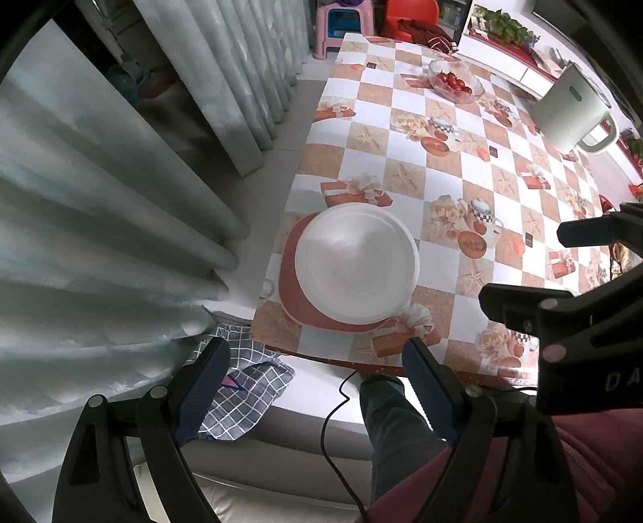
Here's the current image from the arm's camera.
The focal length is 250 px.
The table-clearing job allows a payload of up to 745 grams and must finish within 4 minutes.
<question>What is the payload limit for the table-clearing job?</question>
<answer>The payload limit is 745 grams.</answer>
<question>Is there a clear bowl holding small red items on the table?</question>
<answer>Yes, a clear bowl with small red items is on the table.</answer>
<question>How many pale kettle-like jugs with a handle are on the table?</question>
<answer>One</answer>
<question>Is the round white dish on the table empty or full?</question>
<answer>Empty</answer>
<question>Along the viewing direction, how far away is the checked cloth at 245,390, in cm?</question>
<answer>64.8 centimetres.</answer>
